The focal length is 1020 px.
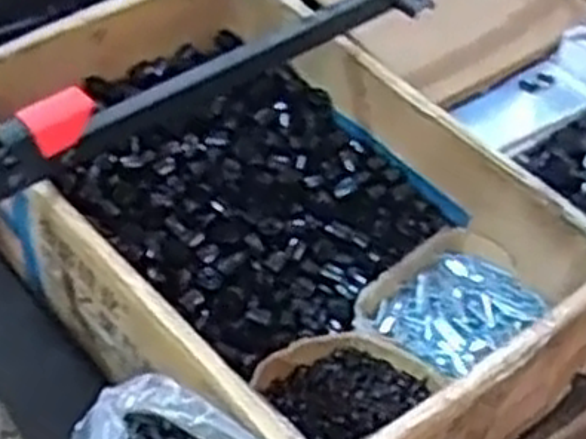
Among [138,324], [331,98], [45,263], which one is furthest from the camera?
[331,98]

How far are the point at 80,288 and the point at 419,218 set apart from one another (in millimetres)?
339

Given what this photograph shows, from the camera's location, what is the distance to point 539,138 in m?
1.078

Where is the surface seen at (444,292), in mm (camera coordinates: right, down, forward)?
(138, 68, 944)

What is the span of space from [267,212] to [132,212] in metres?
0.132

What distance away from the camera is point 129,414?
696 mm

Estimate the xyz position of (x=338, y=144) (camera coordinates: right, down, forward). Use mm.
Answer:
(45, -74, 1031)

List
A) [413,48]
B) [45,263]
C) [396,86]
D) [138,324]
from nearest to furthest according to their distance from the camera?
[138,324] < [45,263] < [396,86] < [413,48]

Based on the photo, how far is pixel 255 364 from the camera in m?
0.841

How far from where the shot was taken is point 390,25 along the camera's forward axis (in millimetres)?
1161

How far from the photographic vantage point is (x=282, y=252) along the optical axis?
0.975 meters

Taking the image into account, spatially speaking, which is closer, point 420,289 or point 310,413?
point 310,413

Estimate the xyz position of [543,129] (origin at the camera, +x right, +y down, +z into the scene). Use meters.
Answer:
(0.265, -0.094, 1.110)

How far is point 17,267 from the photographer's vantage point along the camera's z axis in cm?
98.8

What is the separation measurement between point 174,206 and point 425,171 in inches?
9.51

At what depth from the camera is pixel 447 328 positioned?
922 mm

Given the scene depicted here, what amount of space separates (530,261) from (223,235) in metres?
0.285

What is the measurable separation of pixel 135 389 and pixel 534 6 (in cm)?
75.0

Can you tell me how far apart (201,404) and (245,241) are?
30.0cm

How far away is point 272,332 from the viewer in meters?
0.902

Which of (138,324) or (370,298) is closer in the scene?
(138,324)

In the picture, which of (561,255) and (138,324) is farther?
(561,255)

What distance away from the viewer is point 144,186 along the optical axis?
98.1 cm
